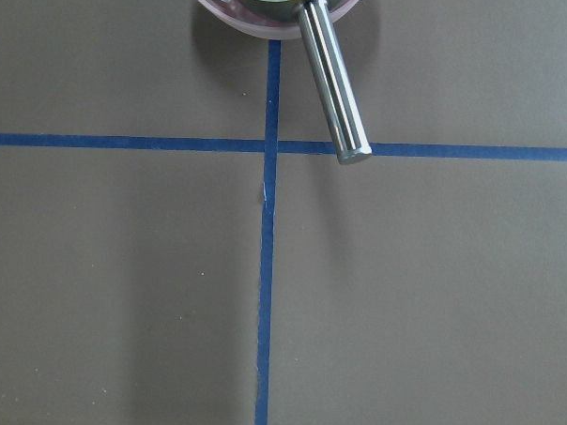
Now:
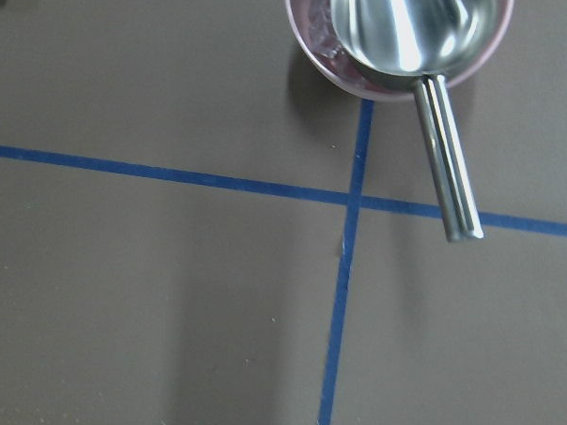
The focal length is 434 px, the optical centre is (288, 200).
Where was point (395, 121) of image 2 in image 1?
[303, 62]
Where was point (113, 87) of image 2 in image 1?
[12, 58]
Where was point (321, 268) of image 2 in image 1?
[245, 218]
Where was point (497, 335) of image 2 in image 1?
[422, 262]
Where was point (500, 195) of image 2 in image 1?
[413, 125]
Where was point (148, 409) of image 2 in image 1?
[88, 378]
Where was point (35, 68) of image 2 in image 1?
out of view
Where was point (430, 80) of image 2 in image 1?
[311, 4]
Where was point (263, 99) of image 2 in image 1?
[168, 54]
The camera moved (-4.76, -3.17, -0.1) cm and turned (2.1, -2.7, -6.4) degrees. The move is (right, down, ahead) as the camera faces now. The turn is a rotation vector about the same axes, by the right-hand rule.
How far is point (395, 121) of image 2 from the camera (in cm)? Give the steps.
Match in image 1: (303, 62)
Lens distortion: small
Corrected for the turn = (303, 62) rotated by (-2.1, 2.7, 6.4) degrees = (338, 82)
Parallax in x = 338 - 395 = -57 px
Pixels from centre = 338 - 288 = 50 px
Depth = (focal length * move right - pixels from centre * move ahead) / parallax = (434 * (-4.76) - 50 * (-0.1)) / (-57) = (-2065.84 - (-5)) / (-57) = -2060.84 / (-57) = 36.2 cm
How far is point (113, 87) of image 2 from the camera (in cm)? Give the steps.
Match in image 1: (12, 58)
Lens distortion: small
Corrected for the turn = (12, 58) rotated by (-2.1, 2.7, 6.4) degrees = (59, 51)
Parallax in x = 59 - 113 = -54 px
Pixels from centre = 59 - 288 = -229 px
Depth = (focal length * move right - pixels from centre * move ahead) / parallax = (434 * (-4.76) - (-229) * (-0.1)) / (-54) = (-2065.84 - 22.9) / (-54) = -2088.74 / (-54) = 38.7 cm
